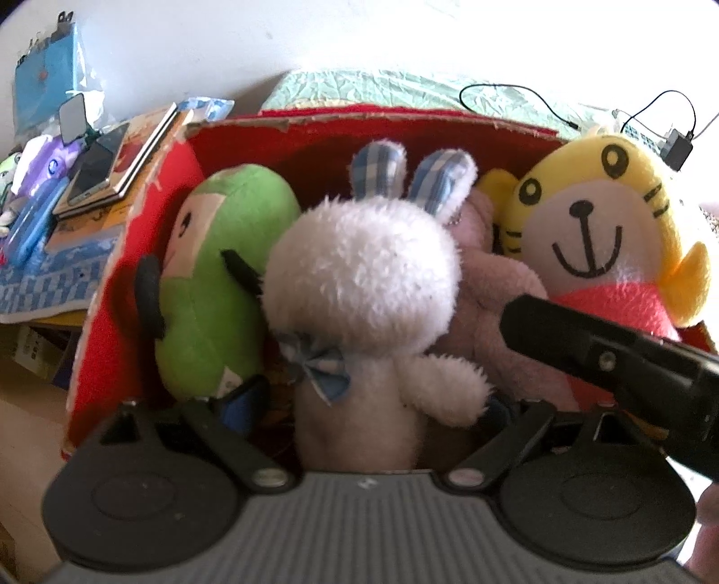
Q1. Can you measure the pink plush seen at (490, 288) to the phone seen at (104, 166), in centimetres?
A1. 45.9 cm

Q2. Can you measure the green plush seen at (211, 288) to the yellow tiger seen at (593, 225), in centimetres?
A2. 17.1 cm

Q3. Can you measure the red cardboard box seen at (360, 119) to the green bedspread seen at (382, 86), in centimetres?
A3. 35.6 cm

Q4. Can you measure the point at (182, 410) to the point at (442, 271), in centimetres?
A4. 9.3 cm

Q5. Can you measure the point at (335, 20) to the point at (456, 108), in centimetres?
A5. 25.1 cm

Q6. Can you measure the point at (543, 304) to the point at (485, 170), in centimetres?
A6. 13.6 cm

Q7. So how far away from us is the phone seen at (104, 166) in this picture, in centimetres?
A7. 30.3 cm

